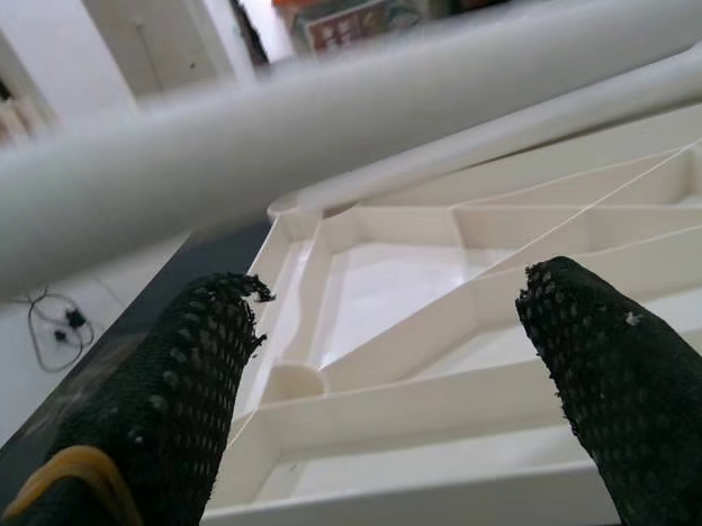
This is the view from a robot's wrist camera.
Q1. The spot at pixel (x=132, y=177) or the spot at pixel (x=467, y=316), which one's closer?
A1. the spot at pixel (x=132, y=177)

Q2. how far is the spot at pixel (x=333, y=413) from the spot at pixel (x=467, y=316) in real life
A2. 9.2 cm

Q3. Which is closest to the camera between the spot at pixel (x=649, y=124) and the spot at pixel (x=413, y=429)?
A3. the spot at pixel (x=413, y=429)

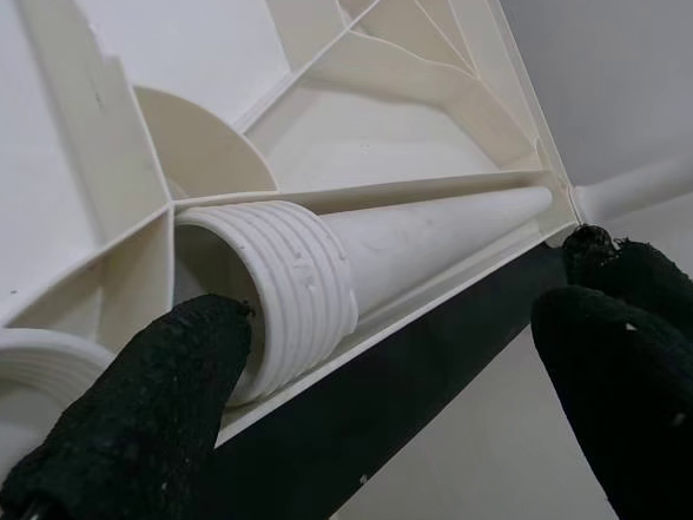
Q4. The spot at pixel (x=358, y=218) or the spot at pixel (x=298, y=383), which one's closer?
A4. the spot at pixel (x=298, y=383)

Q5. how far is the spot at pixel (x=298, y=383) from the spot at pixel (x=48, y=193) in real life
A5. 6.8 cm

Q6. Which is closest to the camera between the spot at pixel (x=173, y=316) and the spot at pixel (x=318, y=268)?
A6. the spot at pixel (x=173, y=316)

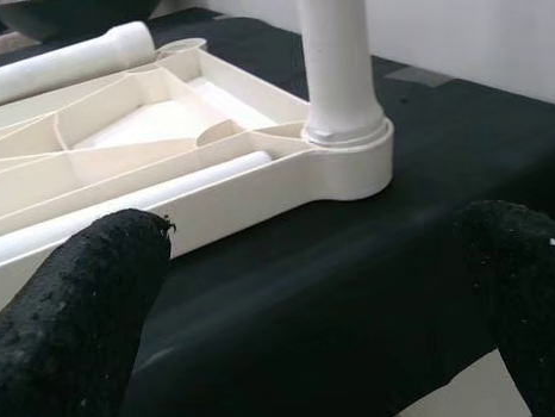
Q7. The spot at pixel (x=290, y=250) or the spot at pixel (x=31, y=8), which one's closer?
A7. the spot at pixel (x=290, y=250)

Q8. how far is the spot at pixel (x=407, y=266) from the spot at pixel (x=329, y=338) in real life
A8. 5.5 cm

